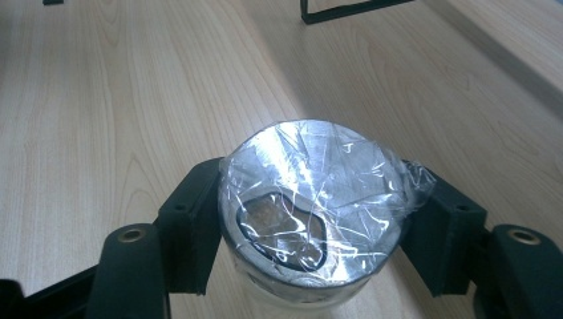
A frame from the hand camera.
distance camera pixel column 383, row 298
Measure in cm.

From the lens, pixel column 383, row 298 is about 20.2 cm away.

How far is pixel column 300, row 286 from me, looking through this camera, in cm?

The photo places pixel column 300, row 286 at a depth of 7.6 cm.

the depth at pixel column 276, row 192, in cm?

The camera's distance to pixel column 276, row 192 comes out to 8.8 cm.

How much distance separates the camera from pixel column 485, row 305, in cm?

The photo places pixel column 485, row 305 at a depth of 6.9 cm.

